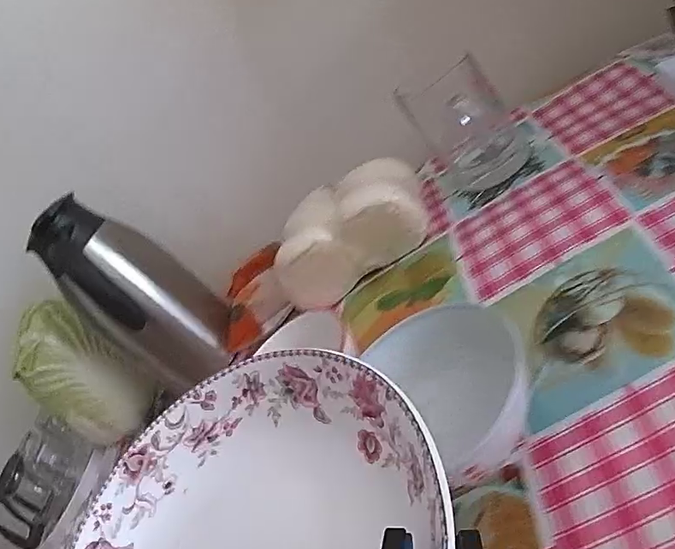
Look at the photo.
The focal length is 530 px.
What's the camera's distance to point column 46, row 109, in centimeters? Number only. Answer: 61.0
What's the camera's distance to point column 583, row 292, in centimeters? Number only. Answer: 29.5
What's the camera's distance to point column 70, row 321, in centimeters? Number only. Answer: 60.6
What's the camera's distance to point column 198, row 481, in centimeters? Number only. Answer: 20.5
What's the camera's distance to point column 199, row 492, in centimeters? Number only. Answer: 20.3
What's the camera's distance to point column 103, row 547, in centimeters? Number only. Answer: 19.0
